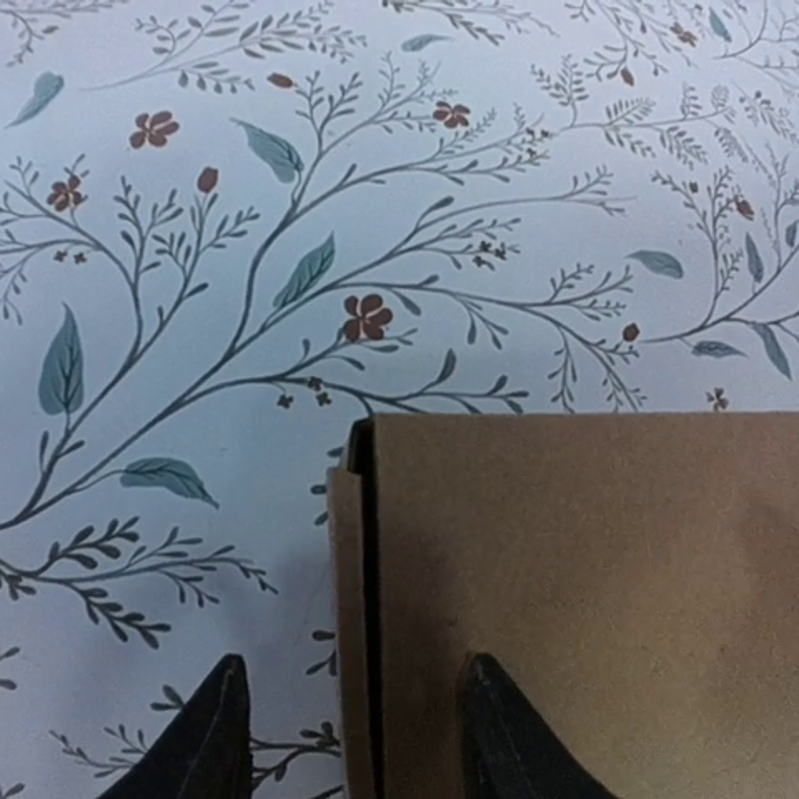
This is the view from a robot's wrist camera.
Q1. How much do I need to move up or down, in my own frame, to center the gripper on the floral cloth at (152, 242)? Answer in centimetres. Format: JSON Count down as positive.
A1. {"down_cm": -6.1}

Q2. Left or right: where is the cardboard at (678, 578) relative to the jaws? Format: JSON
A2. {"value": "right"}

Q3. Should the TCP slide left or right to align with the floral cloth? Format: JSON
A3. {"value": "left"}

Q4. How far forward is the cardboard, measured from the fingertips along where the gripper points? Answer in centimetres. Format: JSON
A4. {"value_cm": 1.8}

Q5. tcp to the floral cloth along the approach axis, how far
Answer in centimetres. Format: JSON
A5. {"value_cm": 10.0}

